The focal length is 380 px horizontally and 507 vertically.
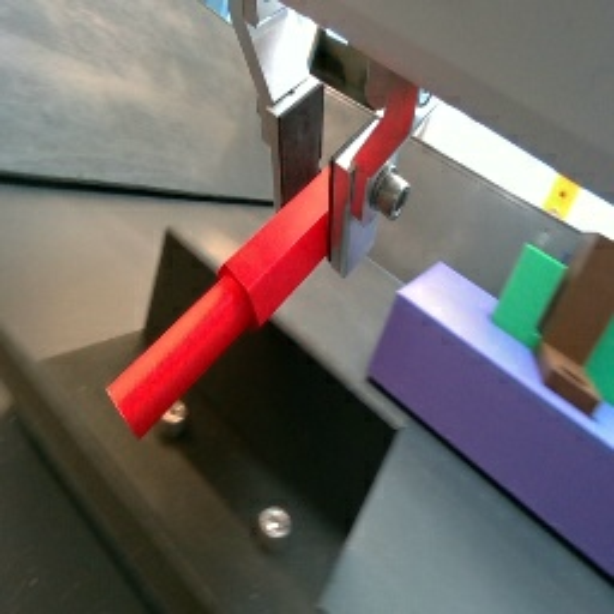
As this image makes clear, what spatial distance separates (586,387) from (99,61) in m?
0.41

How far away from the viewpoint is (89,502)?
0.264 ft

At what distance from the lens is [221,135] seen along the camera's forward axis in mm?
453

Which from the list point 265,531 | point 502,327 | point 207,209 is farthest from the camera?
point 207,209

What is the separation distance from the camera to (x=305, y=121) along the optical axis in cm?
13.7

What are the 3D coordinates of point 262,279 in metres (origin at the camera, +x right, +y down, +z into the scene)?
(-0.013, -0.007, 0.125)

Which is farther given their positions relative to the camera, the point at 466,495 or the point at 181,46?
the point at 181,46

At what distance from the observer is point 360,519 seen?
6.47 inches

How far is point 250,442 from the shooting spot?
0.16 m

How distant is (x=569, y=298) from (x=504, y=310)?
46 mm

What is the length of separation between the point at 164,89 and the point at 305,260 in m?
0.32

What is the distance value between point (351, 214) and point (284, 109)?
3.6 centimetres

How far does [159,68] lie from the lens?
1.251 feet

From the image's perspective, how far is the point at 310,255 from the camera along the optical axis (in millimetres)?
137

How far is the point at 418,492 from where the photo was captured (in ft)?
0.65

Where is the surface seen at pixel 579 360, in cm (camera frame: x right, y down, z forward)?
(20.8, 3.1, 27.6)

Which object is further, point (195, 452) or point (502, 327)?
point (502, 327)

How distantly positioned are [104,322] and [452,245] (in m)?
0.45

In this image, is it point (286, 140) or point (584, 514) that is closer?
point (286, 140)

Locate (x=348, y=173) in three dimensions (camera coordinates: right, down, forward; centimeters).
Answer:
(1.5, -3.0, 11.4)

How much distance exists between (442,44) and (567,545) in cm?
25.0

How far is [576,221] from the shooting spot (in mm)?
499

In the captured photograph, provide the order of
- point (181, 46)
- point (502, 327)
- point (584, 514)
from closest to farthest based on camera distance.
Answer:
point (584, 514)
point (502, 327)
point (181, 46)
